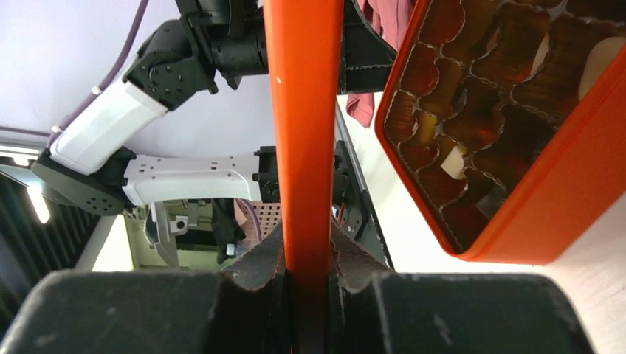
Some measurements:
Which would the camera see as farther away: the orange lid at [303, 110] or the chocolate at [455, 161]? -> The chocolate sits farther back.
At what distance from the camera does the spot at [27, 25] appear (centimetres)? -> About 60.3 cm.
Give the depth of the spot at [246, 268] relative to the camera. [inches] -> It's about 3.1 in away.
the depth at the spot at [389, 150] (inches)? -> I'd estimate 11.3 in.
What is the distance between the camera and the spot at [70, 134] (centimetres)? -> The depth is 37.5 cm.
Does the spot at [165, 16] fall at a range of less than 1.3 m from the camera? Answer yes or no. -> yes
